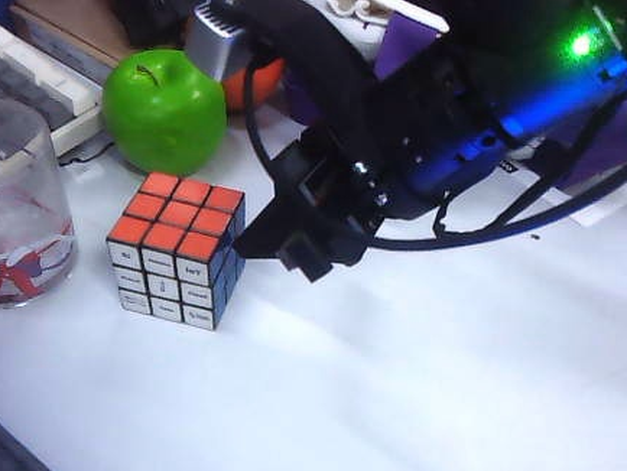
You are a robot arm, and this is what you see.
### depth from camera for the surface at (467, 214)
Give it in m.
0.449 m

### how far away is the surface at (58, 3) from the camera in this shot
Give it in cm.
56.2 cm

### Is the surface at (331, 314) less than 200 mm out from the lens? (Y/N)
N

